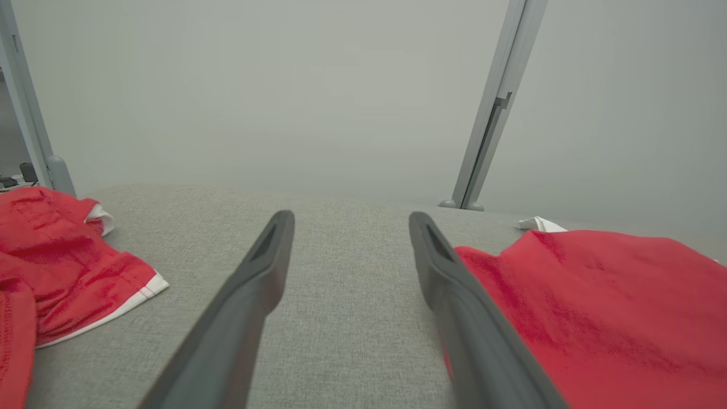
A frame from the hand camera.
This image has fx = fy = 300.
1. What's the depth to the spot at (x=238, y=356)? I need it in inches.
It's about 2.5 inches away.
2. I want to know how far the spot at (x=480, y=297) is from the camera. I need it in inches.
I'd say 2.8 inches.
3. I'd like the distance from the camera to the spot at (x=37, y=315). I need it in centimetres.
Approximately 18.5 centimetres.
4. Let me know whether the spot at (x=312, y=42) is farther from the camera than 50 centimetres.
yes
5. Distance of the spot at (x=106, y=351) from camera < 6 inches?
no
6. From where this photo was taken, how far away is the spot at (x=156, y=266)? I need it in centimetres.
Estimated at 26.4 centimetres.
